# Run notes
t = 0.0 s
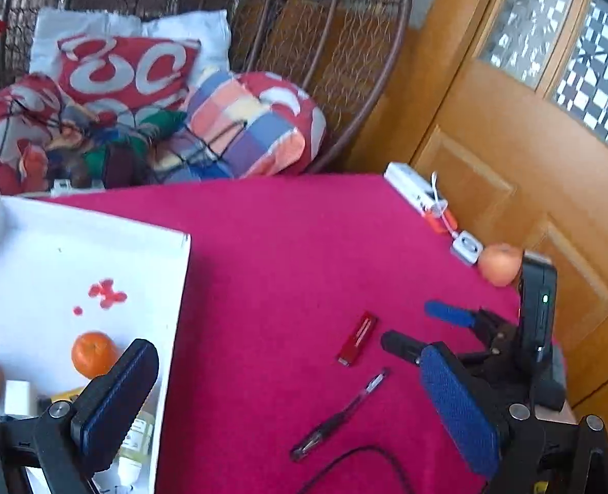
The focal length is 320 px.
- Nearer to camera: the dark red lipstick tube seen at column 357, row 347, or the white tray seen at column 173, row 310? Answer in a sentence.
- Of the dark red lipstick tube seen at column 357, row 347 and the white tray seen at column 173, row 310, the one in front from the camera's view is the white tray.
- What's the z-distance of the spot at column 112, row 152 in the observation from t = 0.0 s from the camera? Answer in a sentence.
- The depth at the spot at column 112, row 152 in the observation from t = 0.0 s is 36.3 cm.
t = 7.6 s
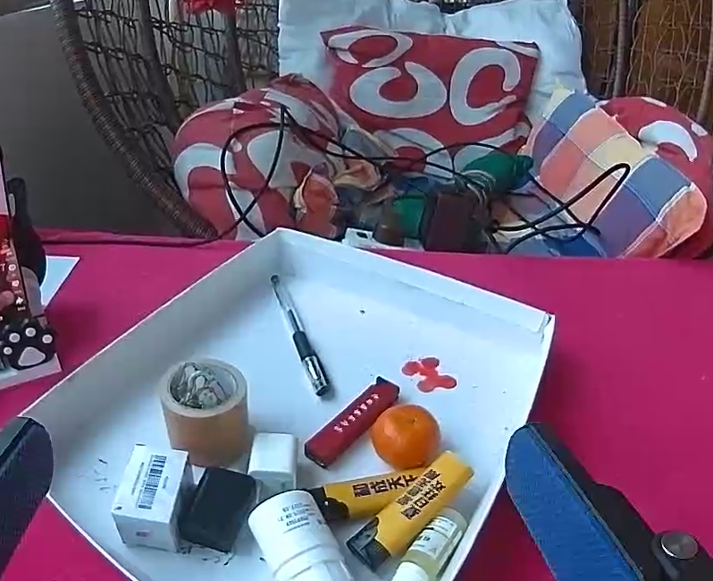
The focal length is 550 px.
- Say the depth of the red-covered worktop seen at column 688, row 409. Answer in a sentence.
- Measured from the camera, the red-covered worktop seen at column 688, row 409 is 37.0 cm away.
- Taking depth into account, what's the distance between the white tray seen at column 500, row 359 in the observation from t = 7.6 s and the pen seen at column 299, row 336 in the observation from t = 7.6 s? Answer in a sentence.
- Between the white tray seen at column 500, row 359 in the observation from t = 7.6 s and the pen seen at column 299, row 336 in the observation from t = 7.6 s, the distance is 15.7 cm.
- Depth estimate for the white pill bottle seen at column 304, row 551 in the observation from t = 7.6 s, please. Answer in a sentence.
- The photo places the white pill bottle seen at column 304, row 551 in the observation from t = 7.6 s at a depth of 23.8 cm.
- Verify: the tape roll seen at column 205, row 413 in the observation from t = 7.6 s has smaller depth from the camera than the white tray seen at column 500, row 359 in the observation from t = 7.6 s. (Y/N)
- Y
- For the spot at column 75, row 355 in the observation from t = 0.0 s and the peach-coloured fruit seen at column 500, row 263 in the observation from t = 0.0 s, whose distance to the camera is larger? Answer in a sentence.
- Given the spot at column 75, row 355 in the observation from t = 0.0 s and the peach-coloured fruit seen at column 500, row 263 in the observation from t = 0.0 s, the farther one from the lens is the peach-coloured fruit seen at column 500, row 263 in the observation from t = 0.0 s.
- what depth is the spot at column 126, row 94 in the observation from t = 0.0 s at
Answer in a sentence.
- The spot at column 126, row 94 in the observation from t = 0.0 s is at a depth of 60.6 cm.
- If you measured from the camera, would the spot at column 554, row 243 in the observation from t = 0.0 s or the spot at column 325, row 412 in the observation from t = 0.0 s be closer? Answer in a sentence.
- Of the spot at column 325, row 412 in the observation from t = 0.0 s and the spot at column 554, row 243 in the observation from t = 0.0 s, the one nearer the lens is the spot at column 325, row 412 in the observation from t = 0.0 s.
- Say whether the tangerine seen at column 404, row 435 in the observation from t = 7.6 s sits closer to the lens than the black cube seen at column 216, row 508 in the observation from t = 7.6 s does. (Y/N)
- N
